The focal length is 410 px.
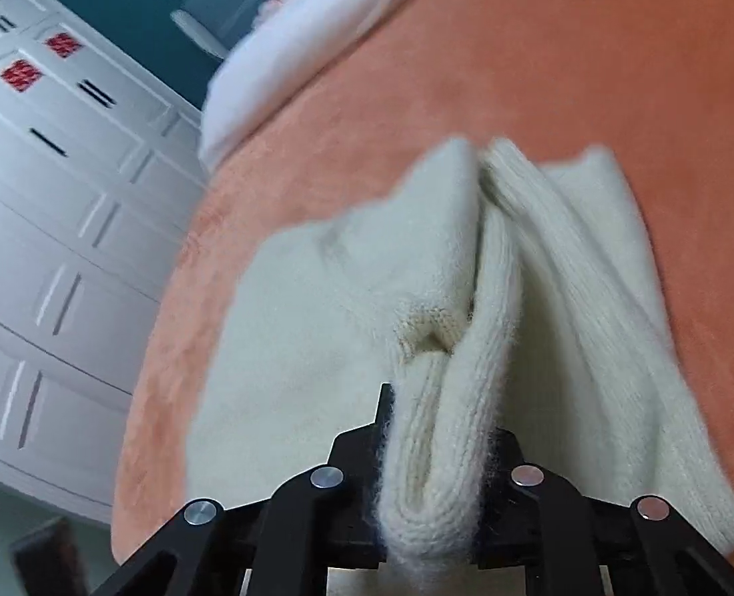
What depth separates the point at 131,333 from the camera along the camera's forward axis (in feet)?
4.122

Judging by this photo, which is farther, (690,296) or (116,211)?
(116,211)

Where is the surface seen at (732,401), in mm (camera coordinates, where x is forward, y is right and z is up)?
(95, 121, -36)

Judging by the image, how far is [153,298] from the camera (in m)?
1.380

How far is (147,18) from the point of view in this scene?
4.419 feet

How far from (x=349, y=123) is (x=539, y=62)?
26.1 cm

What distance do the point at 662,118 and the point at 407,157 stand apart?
0.207 metres

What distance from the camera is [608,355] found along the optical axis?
0.119 meters

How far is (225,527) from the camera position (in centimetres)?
6.8

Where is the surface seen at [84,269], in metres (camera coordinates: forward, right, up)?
(1.171, -0.974, 0.097)

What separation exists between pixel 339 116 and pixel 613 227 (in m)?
0.457

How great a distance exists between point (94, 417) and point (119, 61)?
154.2 centimetres

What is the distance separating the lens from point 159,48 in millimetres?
1475

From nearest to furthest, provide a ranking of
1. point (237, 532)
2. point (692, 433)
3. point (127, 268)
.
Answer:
point (237, 532), point (692, 433), point (127, 268)

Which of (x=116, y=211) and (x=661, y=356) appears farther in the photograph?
(x=116, y=211)

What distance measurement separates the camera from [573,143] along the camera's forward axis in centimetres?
20.6

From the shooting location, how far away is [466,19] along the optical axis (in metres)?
0.431

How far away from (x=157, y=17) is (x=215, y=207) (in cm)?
139.2

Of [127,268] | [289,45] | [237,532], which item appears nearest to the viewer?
[237,532]

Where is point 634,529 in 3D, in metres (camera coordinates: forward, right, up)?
(0.056, 0.048, -0.044)

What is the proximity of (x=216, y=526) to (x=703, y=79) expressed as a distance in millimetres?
292

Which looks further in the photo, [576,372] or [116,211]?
[116,211]

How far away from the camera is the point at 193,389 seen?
392 mm
